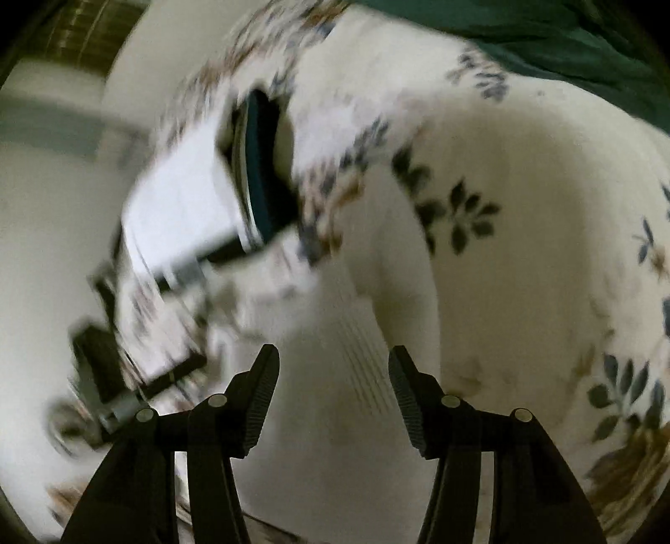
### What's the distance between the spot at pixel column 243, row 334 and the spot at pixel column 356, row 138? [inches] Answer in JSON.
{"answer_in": 8.8}

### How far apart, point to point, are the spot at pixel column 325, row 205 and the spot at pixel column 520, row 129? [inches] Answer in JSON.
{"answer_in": 7.1}

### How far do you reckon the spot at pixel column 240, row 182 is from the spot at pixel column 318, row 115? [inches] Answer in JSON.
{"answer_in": 4.7}

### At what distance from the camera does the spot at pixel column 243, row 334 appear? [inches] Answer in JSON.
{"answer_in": 10.1}

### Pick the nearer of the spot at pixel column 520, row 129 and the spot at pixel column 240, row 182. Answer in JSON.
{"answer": "spot at pixel column 520, row 129"}

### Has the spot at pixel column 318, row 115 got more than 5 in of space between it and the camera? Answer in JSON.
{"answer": true}

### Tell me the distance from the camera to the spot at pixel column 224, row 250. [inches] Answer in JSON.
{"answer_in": 9.4}

